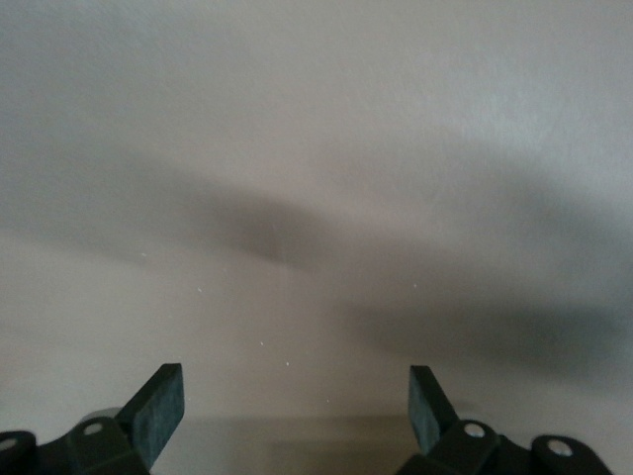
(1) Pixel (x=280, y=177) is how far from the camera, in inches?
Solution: 9.1 in
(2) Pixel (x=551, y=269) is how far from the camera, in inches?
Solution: 10.1 in
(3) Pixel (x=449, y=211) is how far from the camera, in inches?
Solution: 9.4 in
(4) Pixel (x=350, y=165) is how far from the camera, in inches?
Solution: 9.0 in
